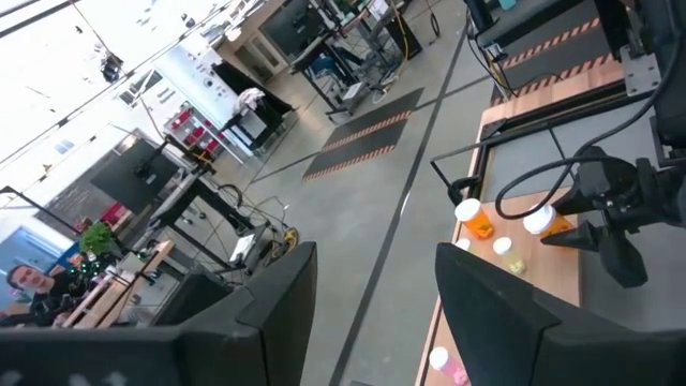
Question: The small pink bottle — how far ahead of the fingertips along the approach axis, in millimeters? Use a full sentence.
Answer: Depth-wise, along the approach, the small pink bottle lies in front of the fingers by 242 mm.

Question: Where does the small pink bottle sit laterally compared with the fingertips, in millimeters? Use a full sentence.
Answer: The lateral shift required before the jaws line up with the small pink bottle is 113 mm right.

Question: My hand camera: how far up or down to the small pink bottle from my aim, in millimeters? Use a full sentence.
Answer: According to the wrist camera, the small pink bottle sits relative to the claw's center line at 291 mm down.

